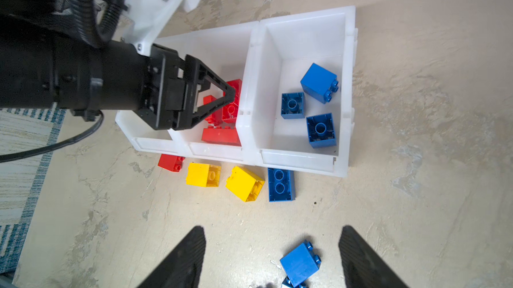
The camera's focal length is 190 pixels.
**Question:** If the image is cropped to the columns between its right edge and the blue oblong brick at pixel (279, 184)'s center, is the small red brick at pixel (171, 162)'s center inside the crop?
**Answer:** No.

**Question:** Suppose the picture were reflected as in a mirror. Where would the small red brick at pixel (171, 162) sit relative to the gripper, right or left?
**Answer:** Right.

